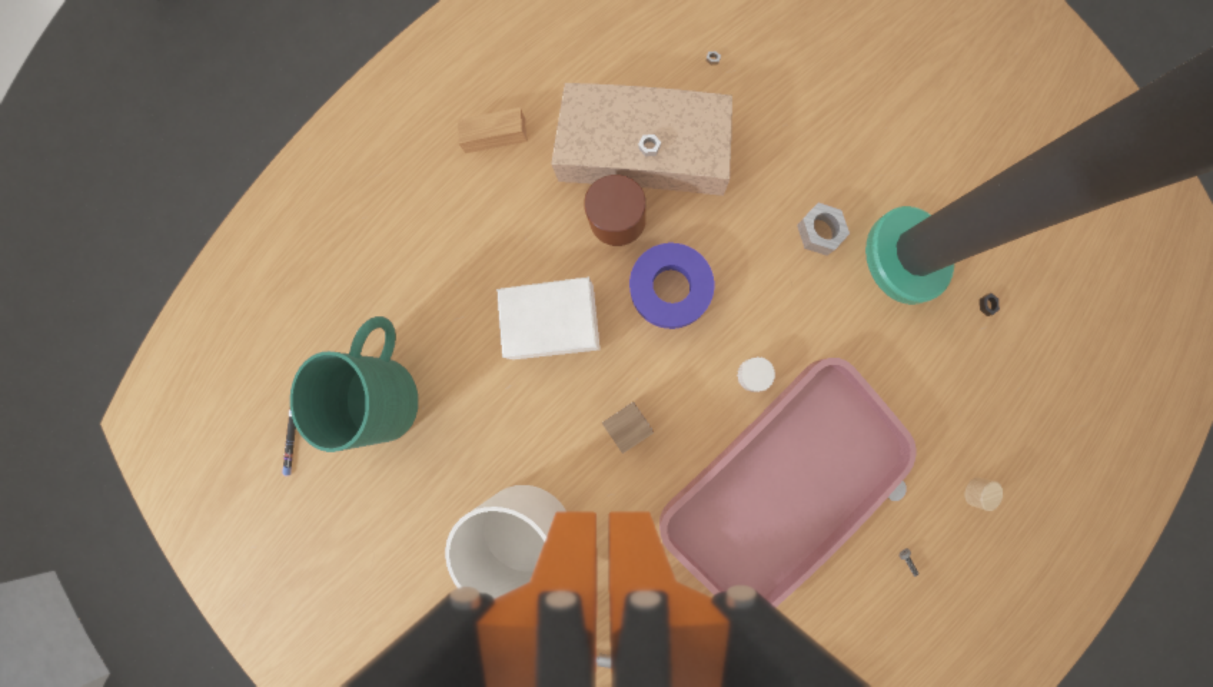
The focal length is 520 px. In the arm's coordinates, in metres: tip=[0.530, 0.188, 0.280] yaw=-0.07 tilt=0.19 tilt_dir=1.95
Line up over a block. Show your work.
Block: pixel (628, 427)
Going straight down, the gripper lands at: (632, 437)
Offset right in the image ~ -0.004 m
Offset up in the image ~ 0.009 m
Image right, in the arm's axes = (cos(yaw), sin(yaw)) = (cos(-0.07), sin(-0.07)) = (0.998, -0.070)
Image up, in the arm's axes = (-sin(yaw), cos(yaw)) = (0.070, 0.998)
Move = offset right * image right + offset up * image up = -0.004 * (0.998, -0.070) + 0.009 * (0.070, 0.998) = (-0.003, 0.009) m
Goal = tip + move = (0.530, 0.188) + (-0.003, 0.009) = (0.527, 0.197) m
Distance to move = sqrt((-0.003)**2 + 0.009**2) = 0.009 m
Lined up before the move (within 0.02 m)? 0.009 < 0.02, so yes
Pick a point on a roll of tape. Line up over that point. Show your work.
Roll of tape: pixel (677, 262)
Going straight down, the gripper lands at: (632, 437)
Offset right in the image ~ 0.037 m
Offset up in the image ~ 0.142 m
Image right, in the arm's axes = (cos(yaw), sin(yaw)) = (cos(-0.07), sin(-0.07)) = (0.998, -0.070)
Image up, in the arm's axes = (-sin(yaw), cos(yaw)) = (0.070, 0.998)
Move = offset right * image right + offset up * image up = 0.037 * (0.998, -0.070) + 0.142 * (0.070, 0.998) = (0.047, 0.139) m
Goal = tip + move = (0.530, 0.188) + (0.047, 0.139) = (0.577, 0.327) m
Distance to move = sqrt(0.047**2 + 0.139**2) = 0.147 m
Lined up before the move (within 0.02 m)? 0.147 >= 0.02, so no
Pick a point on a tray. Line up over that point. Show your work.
Tray: pixel (790, 485)
Going straight down, the gripper lands at: (632, 437)
Offset right in the image ~ 0.135 m
Offset up in the image ~ -0.047 m
Image right, in the arm's axes = (cos(yaw), sin(yaw)) = (cos(-0.07), sin(-0.07)) = (0.998, -0.070)
Image up, in the arm's axes = (-sin(yaw), cos(yaw)) = (0.070, 0.998)
Move = offset right * image right + offset up * image up = 0.135 * (0.998, -0.070) + (-0.047) * (0.070, 0.998) = (0.131, -0.056) m
Goal = tip + move = (0.530, 0.188) + (0.131, -0.056) = (0.661, 0.132) m
Distance to move = sqrt(0.131**2 + (-0.056)**2) = 0.142 m
Lined up before the move (within 0.02 m)? 0.142 >= 0.02, so no
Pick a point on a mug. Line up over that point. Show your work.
Mug: pixel (501, 540)
Going straight down, the gripper lands at: (632, 437)
Offset right in the image ~ -0.116 m
Offset up in the image ~ -0.096 m
Image right, in the arm's axes = (cos(yaw), sin(yaw)) = (cos(-0.07), sin(-0.07)) = (0.998, -0.070)
Image up, in the arm's axes = (-sin(yaw), cos(yaw)) = (0.070, 0.998)
Move = offset right * image right + offset up * image up = -0.116 * (0.998, -0.070) + (-0.096) * (0.070, 0.998) = (-0.122, -0.088) m
Goal = tip + move = (0.530, 0.188) + (-0.122, -0.088) = (0.408, 0.100) m
Distance to move = sqrt((-0.122)**2 + (-0.088)**2) = 0.150 m
Lined up before the move (within 0.02 m)? 0.150 >= 0.02, so no
